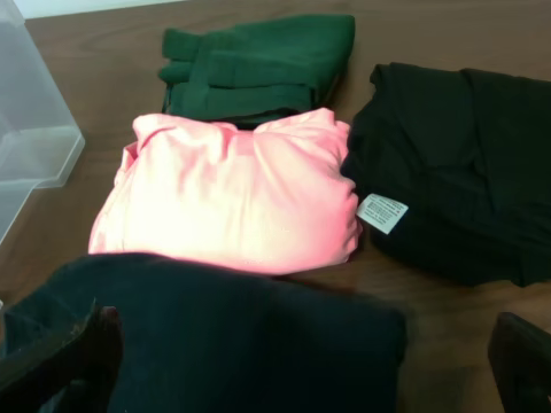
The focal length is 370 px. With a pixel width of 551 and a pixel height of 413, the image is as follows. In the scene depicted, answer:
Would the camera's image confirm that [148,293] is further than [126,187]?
No

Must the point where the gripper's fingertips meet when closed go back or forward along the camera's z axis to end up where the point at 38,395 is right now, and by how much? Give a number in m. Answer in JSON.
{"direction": "back", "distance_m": 0.024}

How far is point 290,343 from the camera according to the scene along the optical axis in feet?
0.577

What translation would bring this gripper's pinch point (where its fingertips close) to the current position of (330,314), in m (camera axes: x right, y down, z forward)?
(0.019, 0.019, 0.087)

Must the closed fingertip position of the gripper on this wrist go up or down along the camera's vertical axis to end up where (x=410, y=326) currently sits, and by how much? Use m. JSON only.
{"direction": "down", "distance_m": 0.035}

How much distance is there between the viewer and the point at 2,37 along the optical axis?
0.801 feet

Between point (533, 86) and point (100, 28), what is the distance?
549mm

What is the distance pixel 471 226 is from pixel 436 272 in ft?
0.120

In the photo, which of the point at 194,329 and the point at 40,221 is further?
the point at 40,221

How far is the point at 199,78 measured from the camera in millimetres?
328

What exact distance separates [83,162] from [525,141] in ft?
1.171

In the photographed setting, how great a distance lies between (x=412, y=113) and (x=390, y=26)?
23.9cm

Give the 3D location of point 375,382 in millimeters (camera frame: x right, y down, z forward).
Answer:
(45, 79, 163)

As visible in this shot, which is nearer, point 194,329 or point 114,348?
point 114,348

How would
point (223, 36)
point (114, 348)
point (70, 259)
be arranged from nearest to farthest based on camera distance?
point (114, 348) → point (70, 259) → point (223, 36)

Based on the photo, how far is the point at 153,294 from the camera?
19.7 centimetres

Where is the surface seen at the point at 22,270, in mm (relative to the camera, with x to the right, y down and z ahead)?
(-181, 46, 282)

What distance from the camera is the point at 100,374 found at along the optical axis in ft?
0.295

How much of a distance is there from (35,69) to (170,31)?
0.444 ft

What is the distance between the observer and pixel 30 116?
294 millimetres

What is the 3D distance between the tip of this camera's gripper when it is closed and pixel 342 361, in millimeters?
85

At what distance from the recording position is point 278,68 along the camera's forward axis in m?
0.313

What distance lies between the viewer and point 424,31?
0.413m

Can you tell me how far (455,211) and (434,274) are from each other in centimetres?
4.3

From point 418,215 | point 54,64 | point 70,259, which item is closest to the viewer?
point 418,215

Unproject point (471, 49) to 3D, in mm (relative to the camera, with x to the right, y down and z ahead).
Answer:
(207, -166, 375)

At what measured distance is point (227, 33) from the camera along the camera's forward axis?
1.199 ft
